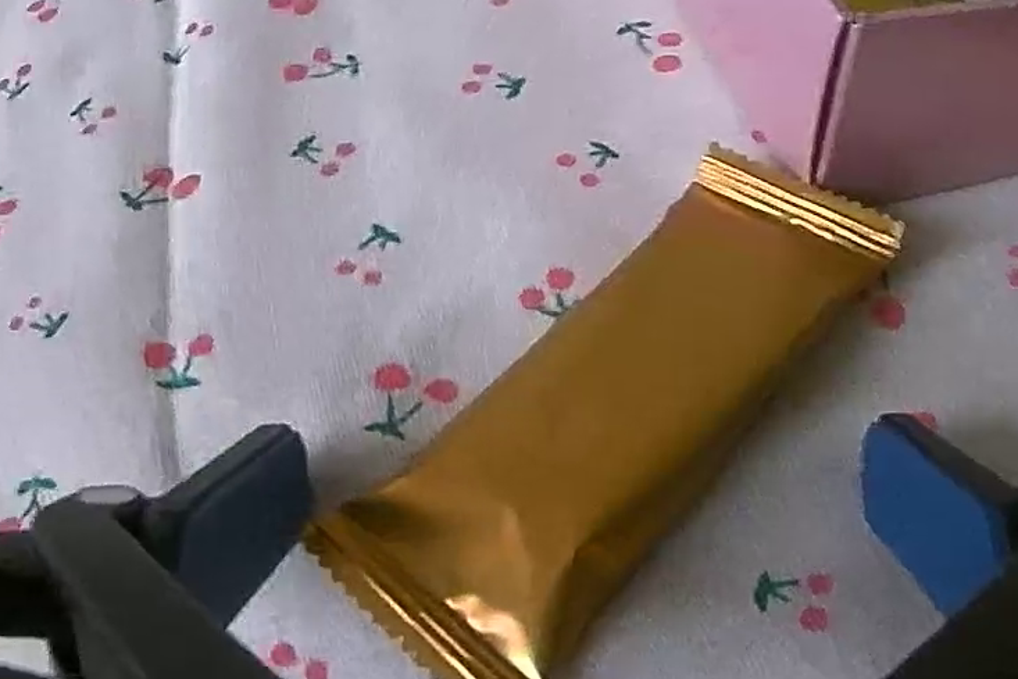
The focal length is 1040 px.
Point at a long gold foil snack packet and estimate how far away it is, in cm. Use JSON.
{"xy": [493, 550], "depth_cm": 13.7}
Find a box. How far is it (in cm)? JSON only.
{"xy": [925, 99], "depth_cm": 17.1}
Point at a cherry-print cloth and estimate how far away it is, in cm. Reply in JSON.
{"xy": [38, 217], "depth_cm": 19.4}
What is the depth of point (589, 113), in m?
0.211
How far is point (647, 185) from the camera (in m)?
0.197
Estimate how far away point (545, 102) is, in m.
0.214
